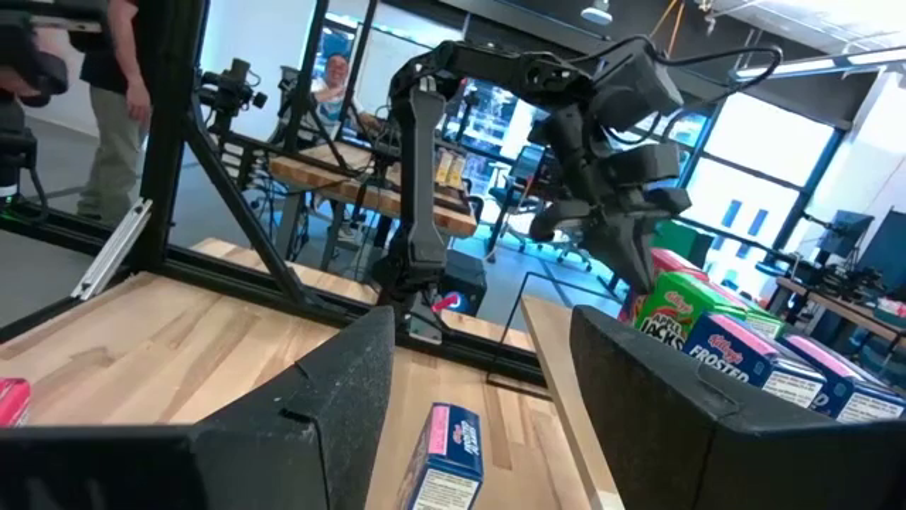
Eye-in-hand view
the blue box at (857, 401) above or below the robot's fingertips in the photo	Below
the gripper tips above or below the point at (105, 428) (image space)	Above
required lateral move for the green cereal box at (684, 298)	Right
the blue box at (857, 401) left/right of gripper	Right
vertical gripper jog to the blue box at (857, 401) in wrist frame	Down by 14 cm
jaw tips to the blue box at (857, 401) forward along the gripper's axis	14 cm
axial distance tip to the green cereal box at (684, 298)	28 cm
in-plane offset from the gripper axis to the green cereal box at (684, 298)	Right by 20 cm, down by 13 cm
